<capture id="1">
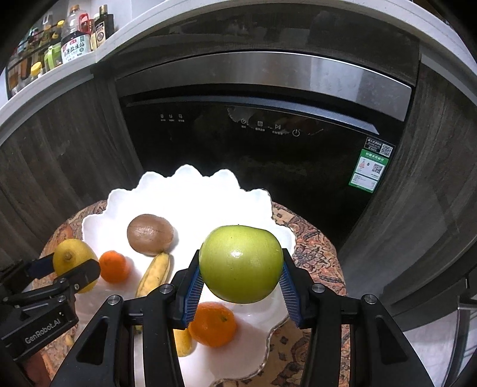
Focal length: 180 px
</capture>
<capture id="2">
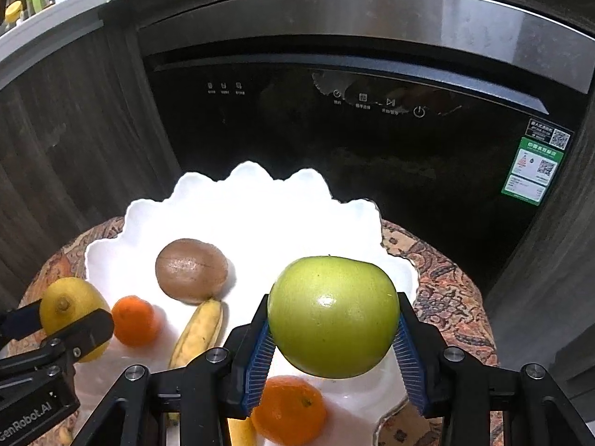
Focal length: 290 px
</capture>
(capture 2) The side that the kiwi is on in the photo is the left.
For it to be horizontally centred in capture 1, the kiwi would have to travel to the right.
